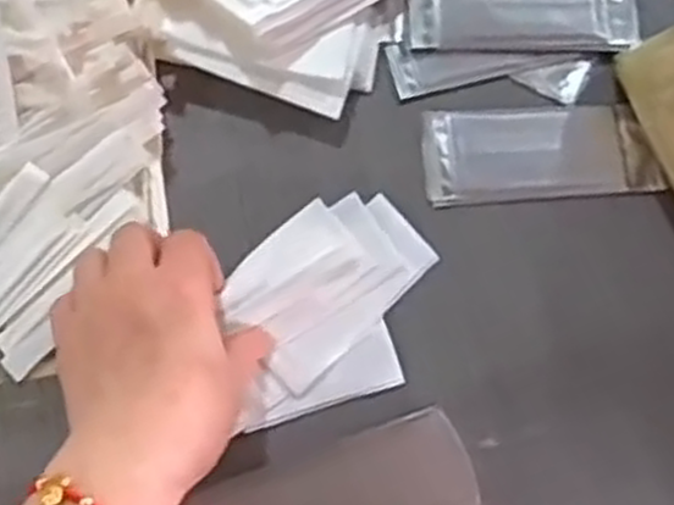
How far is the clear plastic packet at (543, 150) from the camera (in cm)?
48.5
